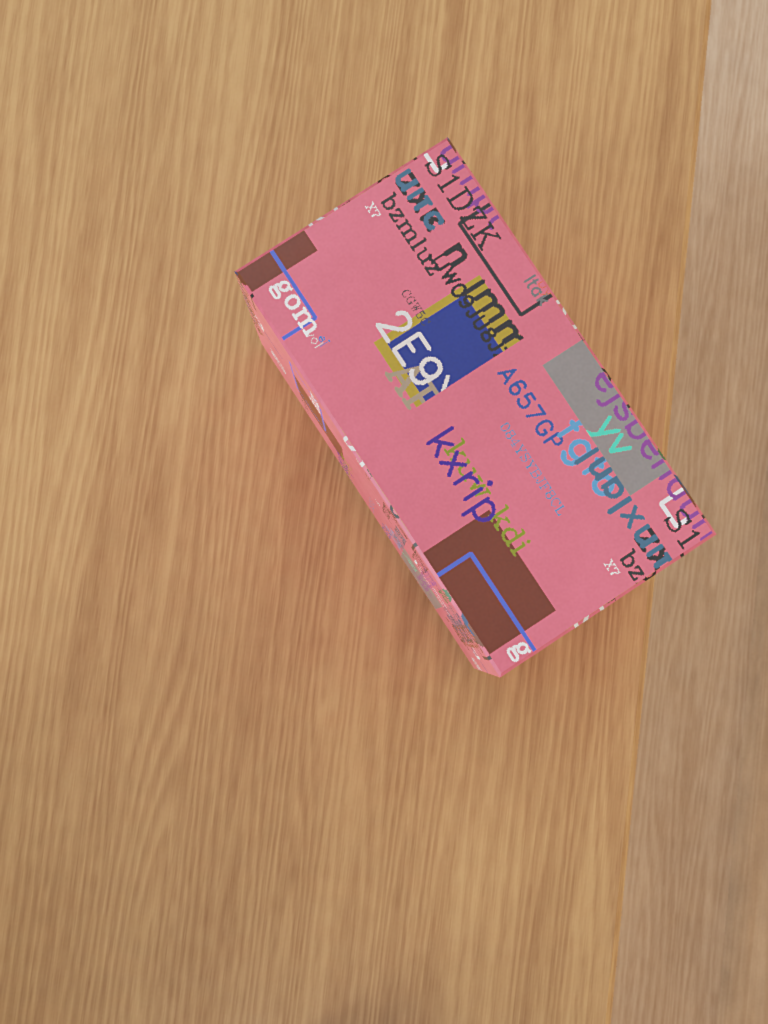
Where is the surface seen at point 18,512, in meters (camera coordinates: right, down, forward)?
(-0.109, 0.000, 0.379)

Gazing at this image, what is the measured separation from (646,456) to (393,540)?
0.289 feet

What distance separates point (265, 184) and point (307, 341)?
10.5cm

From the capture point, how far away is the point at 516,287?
306 millimetres

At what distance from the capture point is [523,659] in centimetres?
29.8

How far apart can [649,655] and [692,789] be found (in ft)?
0.449

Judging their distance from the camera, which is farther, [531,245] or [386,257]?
[531,245]

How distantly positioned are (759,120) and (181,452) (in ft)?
3.632

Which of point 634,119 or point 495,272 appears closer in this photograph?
point 495,272

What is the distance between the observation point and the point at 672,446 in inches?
50.50

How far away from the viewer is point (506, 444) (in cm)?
30.3

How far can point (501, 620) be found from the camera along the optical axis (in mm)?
299

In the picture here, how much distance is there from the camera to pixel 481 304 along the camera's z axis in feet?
1.004

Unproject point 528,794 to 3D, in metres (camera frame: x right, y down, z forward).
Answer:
(0.042, 0.083, 0.373)

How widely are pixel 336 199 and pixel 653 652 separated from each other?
0.948 m

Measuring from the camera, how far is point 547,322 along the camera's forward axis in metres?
0.306

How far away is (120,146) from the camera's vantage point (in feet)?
1.279

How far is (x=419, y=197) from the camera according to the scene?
0.308 m

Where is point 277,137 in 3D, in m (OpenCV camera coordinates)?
(-0.033, -0.115, 0.390)

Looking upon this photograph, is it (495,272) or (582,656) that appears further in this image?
(582,656)

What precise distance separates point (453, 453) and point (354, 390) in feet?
0.092
